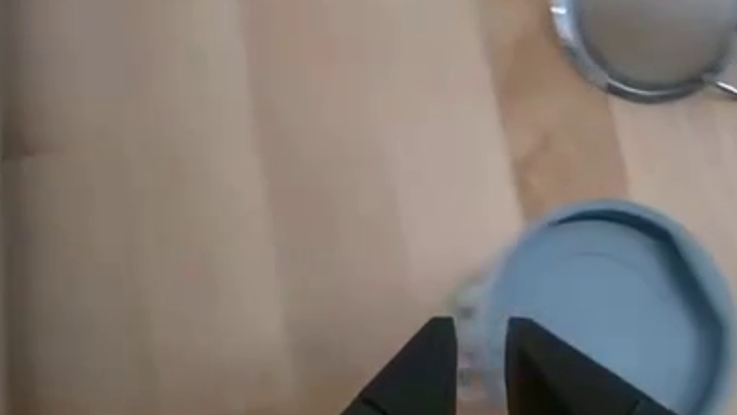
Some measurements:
Relative to point column 415, row 368, how far back does point column 230, row 173 sit? Roughly is fine.
Answer: 15 centimetres.
Let me know the depth of point column 199, row 201. Roughly is fine.
Answer: 23 centimetres.
Please verify whether the lens is less than 38 centimetres from point column 173, row 160. True or false?
Answer: True.
How far from the camera would you say point column 53, row 235 is? Roughly is fine.
Answer: 22 centimetres.
From this vantage point, how far off is point column 205, row 226? Roughly is fine.
Answer: 23 centimetres.
distance camera point column 389, row 55
Roughly is fine.
Answer: 25 centimetres.
